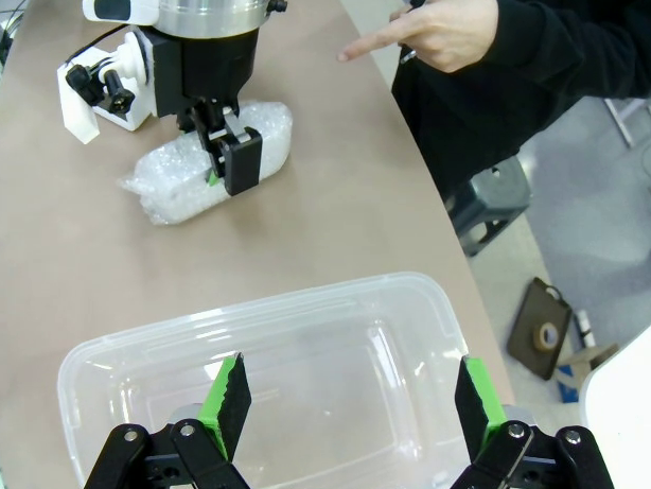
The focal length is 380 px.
- Camera distance of pixel 510,17?
[A] 19.5 centimetres [B] 29.4 centimetres [C] 44.4 centimetres
- [B]
- what is distance of pixel 47,171 to the camera
[A] 14.4 centimetres [B] 38.3 centimetres [C] 8.8 centimetres [D] 23.5 centimetres
- [B]
- How far does the camera sit from pixel 256,285?
[A] 62.1 centimetres [B] 39.0 centimetres [C] 157.4 centimetres [D] 98.9 centimetres
- [B]
